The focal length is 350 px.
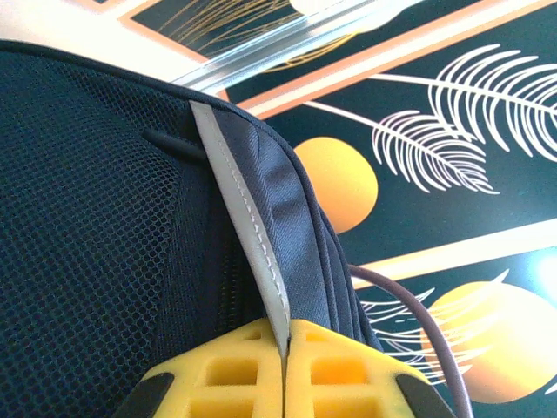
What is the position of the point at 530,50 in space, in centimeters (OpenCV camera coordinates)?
(37.2, -23.6, 50.0)

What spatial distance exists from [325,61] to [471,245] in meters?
0.395

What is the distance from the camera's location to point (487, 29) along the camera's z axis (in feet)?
1.664

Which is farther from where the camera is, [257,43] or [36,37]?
[257,43]

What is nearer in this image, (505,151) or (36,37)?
(36,37)

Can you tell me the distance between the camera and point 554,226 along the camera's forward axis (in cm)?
53.7

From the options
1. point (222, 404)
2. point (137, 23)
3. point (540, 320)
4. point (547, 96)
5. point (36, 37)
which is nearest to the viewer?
point (222, 404)

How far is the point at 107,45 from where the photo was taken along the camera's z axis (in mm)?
419

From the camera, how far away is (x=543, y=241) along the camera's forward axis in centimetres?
54.6

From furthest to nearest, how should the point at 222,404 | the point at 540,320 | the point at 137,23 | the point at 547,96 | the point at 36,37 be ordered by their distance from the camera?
the point at 540,320, the point at 547,96, the point at 137,23, the point at 36,37, the point at 222,404

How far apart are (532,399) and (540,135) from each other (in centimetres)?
45.6

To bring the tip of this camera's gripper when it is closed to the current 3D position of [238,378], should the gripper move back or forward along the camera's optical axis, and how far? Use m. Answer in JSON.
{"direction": "back", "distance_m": 0.021}

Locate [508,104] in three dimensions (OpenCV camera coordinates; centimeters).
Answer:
(35.4, -16.3, 52.0)

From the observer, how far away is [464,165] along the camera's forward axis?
555 millimetres

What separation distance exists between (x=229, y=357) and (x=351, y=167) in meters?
0.560

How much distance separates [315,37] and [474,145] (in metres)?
0.310

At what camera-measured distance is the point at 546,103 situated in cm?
50.8

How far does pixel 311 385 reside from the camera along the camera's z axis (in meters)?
0.061

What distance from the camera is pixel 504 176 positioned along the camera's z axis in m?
0.542

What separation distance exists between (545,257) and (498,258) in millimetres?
67

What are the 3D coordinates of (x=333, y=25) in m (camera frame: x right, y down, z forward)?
(0.091, -0.297, 0.547)

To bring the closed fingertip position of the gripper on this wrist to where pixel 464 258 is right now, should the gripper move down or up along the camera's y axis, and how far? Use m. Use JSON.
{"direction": "down", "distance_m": 0.046}

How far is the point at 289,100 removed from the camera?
0.606 meters

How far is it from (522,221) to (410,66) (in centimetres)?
30.7

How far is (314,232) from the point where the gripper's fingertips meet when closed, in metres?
0.040

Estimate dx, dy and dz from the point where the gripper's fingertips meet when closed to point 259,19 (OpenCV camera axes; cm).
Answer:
(-2.6, -31.3, 40.4)

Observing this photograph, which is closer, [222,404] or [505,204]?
[222,404]
